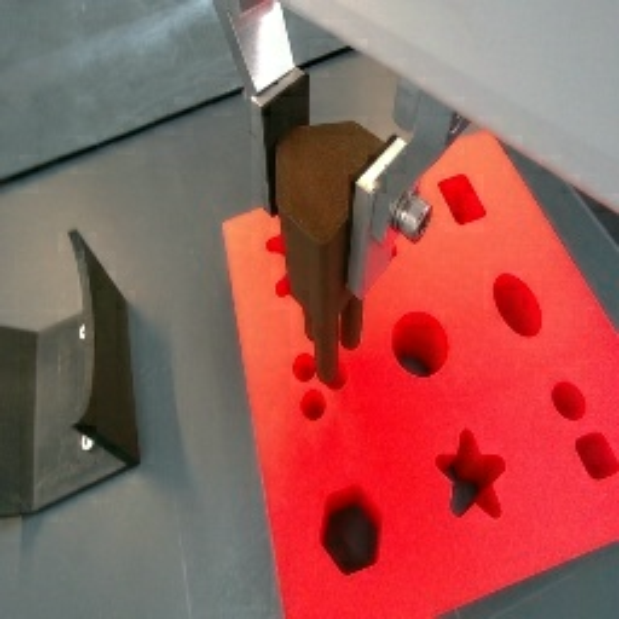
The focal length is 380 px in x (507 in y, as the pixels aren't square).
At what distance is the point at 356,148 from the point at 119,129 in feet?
1.242

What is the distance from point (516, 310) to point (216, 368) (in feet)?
0.733

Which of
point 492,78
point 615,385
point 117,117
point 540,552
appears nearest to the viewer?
point 492,78

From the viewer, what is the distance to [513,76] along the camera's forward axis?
0.061m

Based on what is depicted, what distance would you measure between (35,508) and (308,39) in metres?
0.428

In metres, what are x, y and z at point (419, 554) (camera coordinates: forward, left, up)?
(0.192, -0.060, -0.095)

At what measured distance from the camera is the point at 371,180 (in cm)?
11.2

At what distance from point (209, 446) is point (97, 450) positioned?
82 mm

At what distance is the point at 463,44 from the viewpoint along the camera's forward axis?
0.065 meters

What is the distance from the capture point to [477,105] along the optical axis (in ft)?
0.223

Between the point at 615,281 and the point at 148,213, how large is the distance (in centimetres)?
41.1

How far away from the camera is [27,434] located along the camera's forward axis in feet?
0.923

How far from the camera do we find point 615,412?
0.211m

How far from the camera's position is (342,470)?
21.3 cm

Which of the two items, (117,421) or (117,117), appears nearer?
(117,421)

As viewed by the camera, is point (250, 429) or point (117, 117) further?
point (117, 117)

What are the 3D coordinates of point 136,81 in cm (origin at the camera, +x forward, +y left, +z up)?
(41.3, 18.3, 18.9)

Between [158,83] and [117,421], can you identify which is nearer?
[117,421]

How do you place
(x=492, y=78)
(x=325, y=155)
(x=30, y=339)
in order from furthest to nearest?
1. (x=30, y=339)
2. (x=325, y=155)
3. (x=492, y=78)

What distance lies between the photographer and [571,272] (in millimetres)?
248

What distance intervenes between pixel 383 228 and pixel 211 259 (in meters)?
0.251

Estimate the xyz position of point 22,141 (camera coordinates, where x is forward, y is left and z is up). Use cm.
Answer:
(40.8, 30.5, 13.8)

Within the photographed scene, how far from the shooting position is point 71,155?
0.418m
